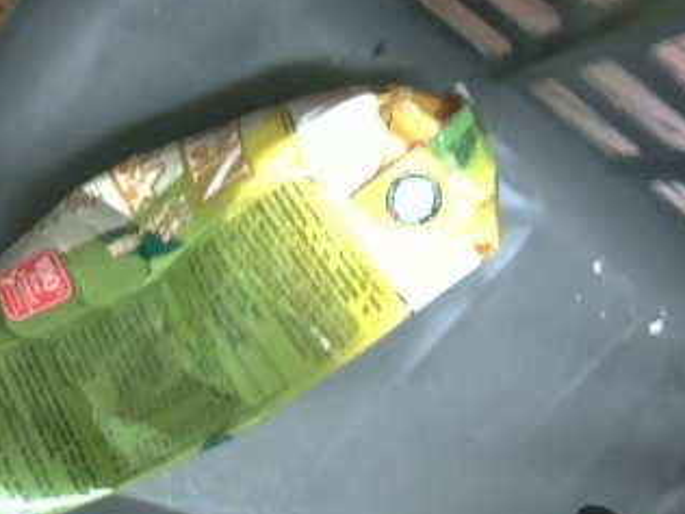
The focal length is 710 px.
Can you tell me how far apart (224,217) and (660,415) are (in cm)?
13.6

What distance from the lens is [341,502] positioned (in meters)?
0.20

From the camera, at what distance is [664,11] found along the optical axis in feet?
0.36

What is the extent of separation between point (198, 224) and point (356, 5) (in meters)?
0.07

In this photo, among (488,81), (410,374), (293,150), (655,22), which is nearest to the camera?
(655,22)

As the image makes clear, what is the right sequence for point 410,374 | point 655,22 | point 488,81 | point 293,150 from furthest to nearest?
point 410,374, point 488,81, point 293,150, point 655,22

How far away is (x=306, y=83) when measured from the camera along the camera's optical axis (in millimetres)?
180

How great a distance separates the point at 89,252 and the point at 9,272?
0.060 feet

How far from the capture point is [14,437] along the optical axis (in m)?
0.14

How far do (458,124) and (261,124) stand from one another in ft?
0.13

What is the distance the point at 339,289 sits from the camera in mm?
143

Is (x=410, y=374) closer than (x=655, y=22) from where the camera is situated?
No

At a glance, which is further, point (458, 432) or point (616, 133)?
point (458, 432)

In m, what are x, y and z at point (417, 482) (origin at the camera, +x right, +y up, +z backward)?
(0.021, -0.065, -0.203)

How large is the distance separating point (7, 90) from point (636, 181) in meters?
0.15

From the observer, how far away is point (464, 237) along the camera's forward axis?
144 millimetres

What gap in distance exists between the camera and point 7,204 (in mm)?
178

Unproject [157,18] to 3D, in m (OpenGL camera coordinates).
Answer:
(-0.046, 0.059, -0.173)

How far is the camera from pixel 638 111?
0.464 ft

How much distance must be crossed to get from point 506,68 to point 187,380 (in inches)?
3.81

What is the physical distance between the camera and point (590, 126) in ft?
0.53

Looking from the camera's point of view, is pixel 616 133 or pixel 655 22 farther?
pixel 616 133

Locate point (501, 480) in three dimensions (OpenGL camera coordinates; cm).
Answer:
(4.5, -6.4, -20.5)
